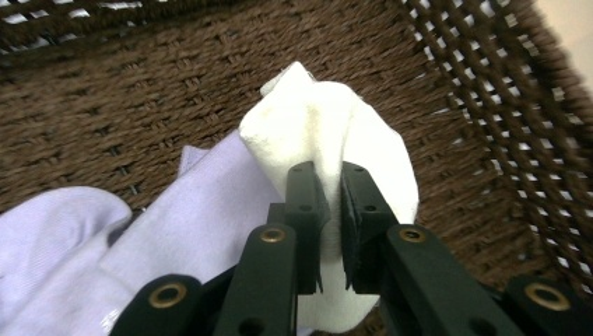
| direct distance the surface at (512, 83)–the surface at (348, 107) | 101 mm |
| the surface at (348, 107) camera distance | 111 mm |
| depth to the surface at (18, 31) | 144 mm |
| more remote of the surface at (244, 16) and the surface at (304, 202) | the surface at (244, 16) |
| the surface at (210, 25) depth | 171 mm |
| depth to the surface at (512, 83) | 152 mm |
| the surface at (539, 63) depth from viewpoint | 137 mm |
